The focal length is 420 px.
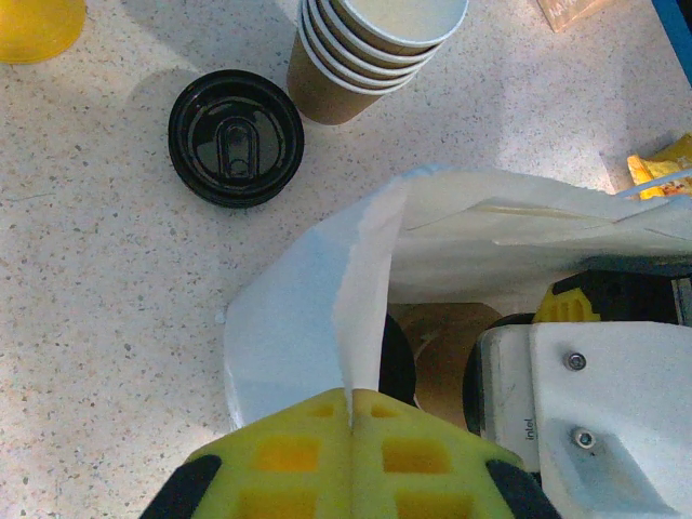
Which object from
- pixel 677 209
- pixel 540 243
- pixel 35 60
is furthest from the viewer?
pixel 35 60

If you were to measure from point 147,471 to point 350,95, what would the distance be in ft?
0.940

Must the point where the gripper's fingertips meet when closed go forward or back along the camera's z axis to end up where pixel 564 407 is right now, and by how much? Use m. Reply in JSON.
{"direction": "forward", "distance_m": 0.020}

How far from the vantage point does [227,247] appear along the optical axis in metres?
0.317

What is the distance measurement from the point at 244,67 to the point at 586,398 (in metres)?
0.329

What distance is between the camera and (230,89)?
0.289m

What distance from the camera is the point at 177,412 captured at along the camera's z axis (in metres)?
0.292

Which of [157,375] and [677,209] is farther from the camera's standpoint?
[157,375]

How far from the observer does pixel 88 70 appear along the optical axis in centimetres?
29.6

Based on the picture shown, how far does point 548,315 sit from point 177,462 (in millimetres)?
257

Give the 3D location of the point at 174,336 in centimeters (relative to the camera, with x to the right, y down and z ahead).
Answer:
(-12.1, 5.5, 29.7)

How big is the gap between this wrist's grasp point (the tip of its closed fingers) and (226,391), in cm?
22.7

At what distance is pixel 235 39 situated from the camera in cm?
33.6

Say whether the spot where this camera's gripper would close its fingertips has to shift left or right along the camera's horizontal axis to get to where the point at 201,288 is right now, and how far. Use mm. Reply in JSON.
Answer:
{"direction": "left", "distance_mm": 107}

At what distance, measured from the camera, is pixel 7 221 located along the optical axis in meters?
0.270

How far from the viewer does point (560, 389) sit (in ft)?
0.376

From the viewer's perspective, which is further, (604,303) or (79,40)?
(79,40)

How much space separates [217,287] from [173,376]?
69 millimetres

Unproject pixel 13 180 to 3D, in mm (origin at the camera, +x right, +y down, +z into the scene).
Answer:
(-218, -52, 273)

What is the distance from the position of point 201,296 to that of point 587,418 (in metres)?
0.259

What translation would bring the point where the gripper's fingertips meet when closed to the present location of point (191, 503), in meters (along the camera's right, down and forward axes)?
(-0.021, -0.003, -0.039)

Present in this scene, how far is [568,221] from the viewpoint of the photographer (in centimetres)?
14.0

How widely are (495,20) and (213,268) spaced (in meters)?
0.383

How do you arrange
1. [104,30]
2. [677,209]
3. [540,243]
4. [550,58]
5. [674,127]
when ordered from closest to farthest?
[677,209]
[540,243]
[104,30]
[550,58]
[674,127]

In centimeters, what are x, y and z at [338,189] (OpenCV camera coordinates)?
(-0.6, -5.8, 35.3)

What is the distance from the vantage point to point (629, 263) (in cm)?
16.6

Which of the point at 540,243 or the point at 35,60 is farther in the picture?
the point at 35,60
